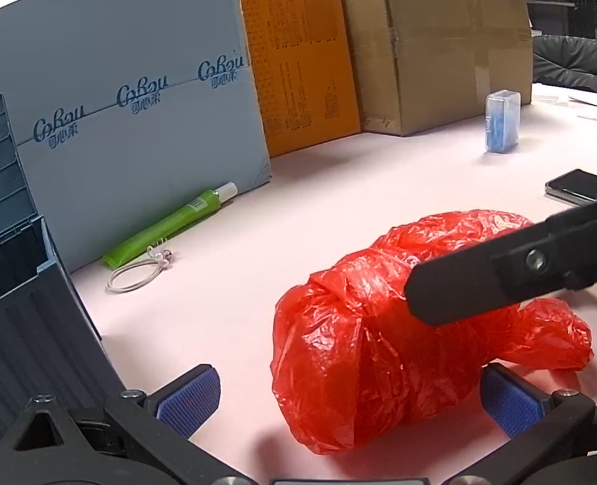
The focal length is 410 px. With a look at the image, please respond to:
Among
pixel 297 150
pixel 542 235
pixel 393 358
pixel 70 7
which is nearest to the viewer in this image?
pixel 542 235

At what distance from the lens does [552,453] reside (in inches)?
2.42

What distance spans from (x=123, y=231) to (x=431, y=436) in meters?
0.34

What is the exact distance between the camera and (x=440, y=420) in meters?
0.14

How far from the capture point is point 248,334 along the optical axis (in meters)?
0.22

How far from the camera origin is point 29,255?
0.21 m

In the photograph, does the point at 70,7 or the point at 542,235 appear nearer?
the point at 542,235

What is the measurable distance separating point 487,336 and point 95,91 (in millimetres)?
367

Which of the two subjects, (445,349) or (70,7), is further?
(70,7)

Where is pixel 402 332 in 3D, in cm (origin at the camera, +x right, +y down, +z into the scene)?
(3.1, 2.7, 11.6)

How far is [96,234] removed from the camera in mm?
361

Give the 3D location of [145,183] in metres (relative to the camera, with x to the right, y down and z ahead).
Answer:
(-0.151, -0.059, 0.377)

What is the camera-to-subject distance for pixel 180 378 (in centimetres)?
11.5

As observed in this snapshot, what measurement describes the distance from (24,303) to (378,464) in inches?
5.76

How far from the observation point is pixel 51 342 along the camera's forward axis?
13.5 centimetres

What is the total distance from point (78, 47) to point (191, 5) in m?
0.12

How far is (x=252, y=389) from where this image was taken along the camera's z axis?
0.18 meters

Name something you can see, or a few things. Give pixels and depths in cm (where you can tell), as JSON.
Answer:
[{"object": "crumpled red plastic bag", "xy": [405, 344], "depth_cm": 11.6}, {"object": "thin ring", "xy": [134, 276]}, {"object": "dark phone", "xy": [582, 185], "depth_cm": 29.5}, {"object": "green tube", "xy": [172, 225], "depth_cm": 37.7}, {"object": "grey-blue carton", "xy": [123, 116], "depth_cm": 34.7}, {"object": "pale pink tabletop", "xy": [351, 198], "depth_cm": 37.6}]
